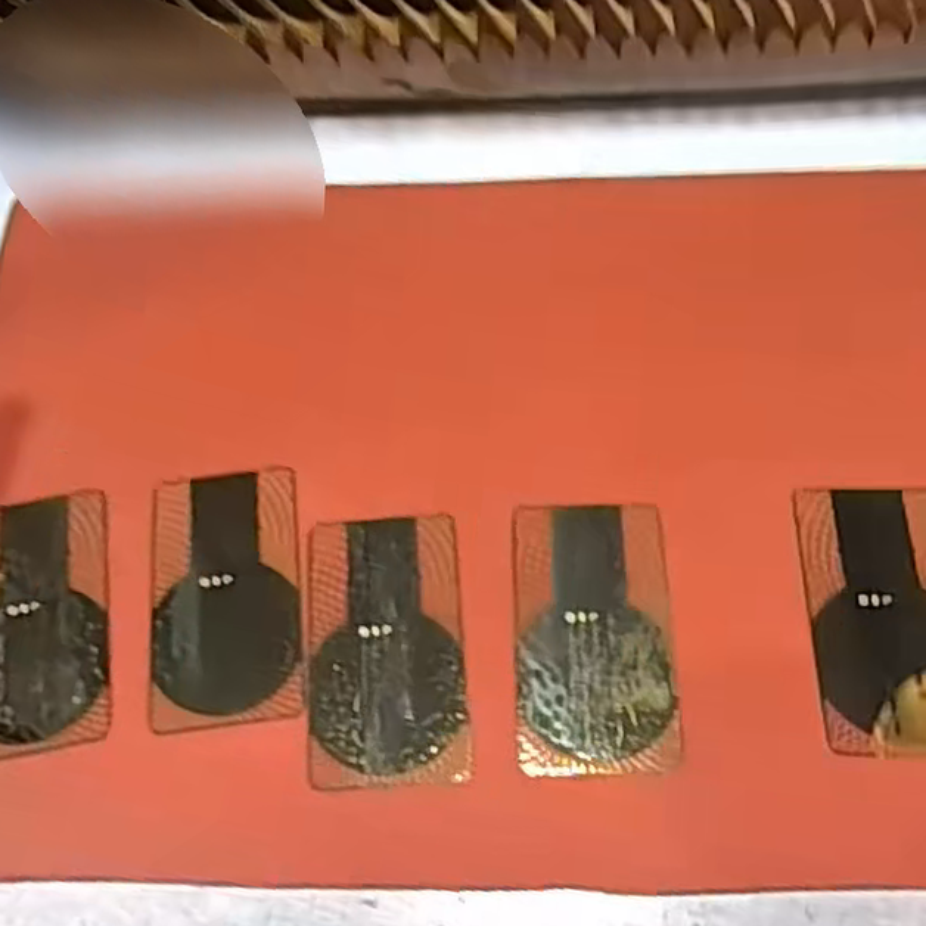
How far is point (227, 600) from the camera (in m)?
0.316
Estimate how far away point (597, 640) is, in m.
0.302
